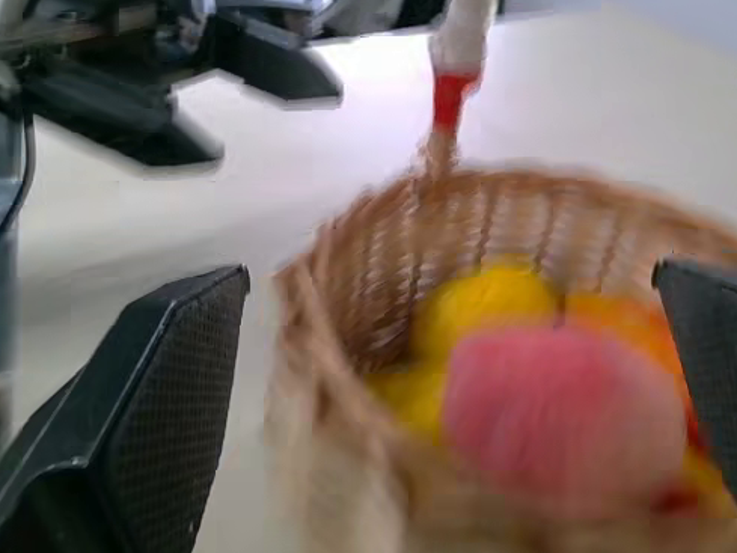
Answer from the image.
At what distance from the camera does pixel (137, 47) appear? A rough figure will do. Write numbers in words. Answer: Twenty-three centimetres
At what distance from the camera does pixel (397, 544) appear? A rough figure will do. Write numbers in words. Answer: Sixteen centimetres
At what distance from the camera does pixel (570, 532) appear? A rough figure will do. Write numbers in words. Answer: Thirteen centimetres
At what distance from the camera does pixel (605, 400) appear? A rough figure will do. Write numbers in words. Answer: Fifteen centimetres
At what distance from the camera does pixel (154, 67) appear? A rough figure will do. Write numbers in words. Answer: Twenty-four centimetres
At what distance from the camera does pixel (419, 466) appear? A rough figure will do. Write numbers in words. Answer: Fourteen centimetres
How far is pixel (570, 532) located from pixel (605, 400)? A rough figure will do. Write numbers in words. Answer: Four centimetres
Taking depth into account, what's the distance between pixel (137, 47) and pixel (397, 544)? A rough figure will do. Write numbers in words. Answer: Twenty centimetres
